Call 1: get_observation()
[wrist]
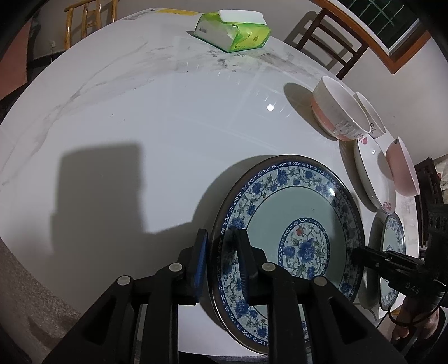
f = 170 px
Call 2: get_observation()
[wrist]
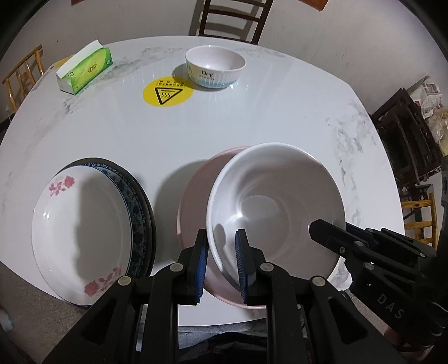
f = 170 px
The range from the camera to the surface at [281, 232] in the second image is 6 in.
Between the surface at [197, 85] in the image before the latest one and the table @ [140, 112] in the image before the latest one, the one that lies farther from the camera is the surface at [197, 85] in the image before the latest one.
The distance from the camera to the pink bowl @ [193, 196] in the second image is 6 in.
